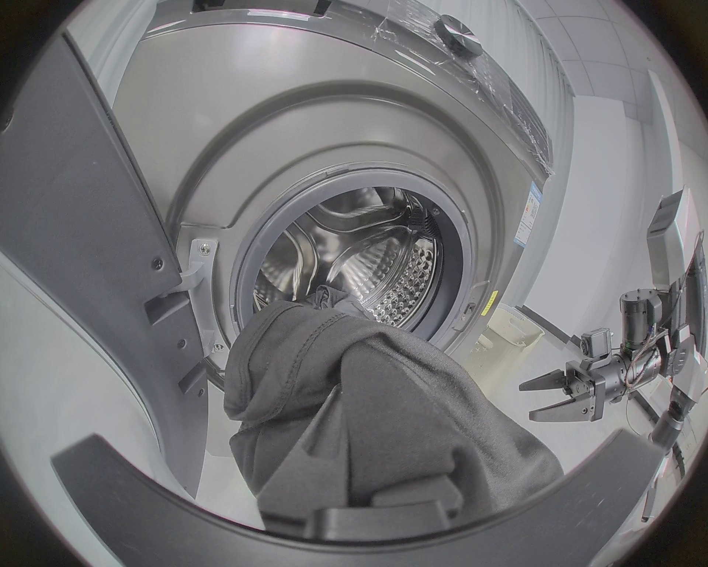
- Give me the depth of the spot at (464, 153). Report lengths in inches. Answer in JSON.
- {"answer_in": 6.7}
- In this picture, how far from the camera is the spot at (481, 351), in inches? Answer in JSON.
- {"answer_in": 21.6}
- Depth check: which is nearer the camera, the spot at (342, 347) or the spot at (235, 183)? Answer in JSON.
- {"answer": "spot at (342, 347)"}
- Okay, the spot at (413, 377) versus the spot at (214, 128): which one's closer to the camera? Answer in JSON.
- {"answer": "spot at (413, 377)"}
